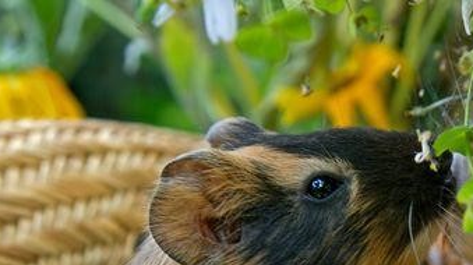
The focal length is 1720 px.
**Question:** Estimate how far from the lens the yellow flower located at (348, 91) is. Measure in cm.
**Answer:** 83.1 cm.

